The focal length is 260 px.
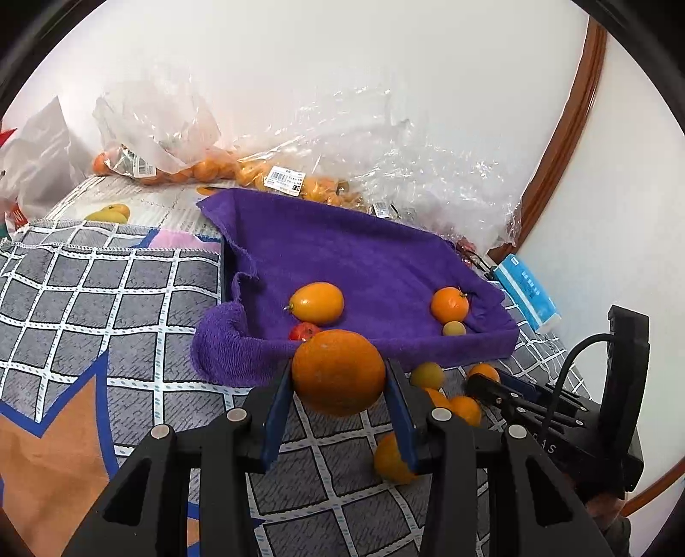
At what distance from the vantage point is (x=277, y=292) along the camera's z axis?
0.208 m

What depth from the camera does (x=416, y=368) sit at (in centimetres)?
19.4

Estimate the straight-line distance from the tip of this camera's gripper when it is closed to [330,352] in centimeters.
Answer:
3.2

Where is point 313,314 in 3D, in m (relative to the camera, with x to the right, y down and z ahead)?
(-0.017, 0.012, 0.182)

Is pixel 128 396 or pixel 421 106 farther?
pixel 421 106

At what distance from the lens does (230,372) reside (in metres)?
0.132

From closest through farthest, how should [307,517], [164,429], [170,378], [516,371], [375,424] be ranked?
[164,429]
[307,517]
[170,378]
[375,424]
[516,371]

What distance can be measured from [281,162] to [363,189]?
135 millimetres

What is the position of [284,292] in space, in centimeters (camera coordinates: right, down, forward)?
(-4.3, -0.4, 21.2)

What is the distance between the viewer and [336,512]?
0.103 m

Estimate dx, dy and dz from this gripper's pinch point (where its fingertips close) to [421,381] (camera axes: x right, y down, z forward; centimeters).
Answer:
(6.4, 2.8, 5.5)

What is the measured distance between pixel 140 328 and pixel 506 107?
750 mm

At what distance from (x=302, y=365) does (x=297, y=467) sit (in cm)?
6.5

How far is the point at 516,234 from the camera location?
19.69 inches

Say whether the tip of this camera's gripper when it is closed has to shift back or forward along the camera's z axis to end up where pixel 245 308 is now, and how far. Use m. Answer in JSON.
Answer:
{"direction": "forward", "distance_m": 0.043}

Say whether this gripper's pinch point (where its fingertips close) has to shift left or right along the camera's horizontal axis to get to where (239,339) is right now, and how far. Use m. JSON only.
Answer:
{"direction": "left", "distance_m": 0.049}

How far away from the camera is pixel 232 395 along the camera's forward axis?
13.6 centimetres

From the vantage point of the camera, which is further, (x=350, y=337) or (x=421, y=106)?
(x=421, y=106)

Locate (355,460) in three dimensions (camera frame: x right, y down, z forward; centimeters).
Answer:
(1.0, 9.4, 13.2)

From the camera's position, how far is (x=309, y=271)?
24.9cm

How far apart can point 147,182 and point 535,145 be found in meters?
0.864

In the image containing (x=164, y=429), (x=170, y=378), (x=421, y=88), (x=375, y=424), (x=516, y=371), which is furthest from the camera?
(x=421, y=88)

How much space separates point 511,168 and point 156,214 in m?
0.758

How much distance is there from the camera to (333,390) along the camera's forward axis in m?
0.100

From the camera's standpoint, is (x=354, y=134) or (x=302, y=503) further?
(x=354, y=134)

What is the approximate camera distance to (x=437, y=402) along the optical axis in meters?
0.153

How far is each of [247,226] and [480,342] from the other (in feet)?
0.846
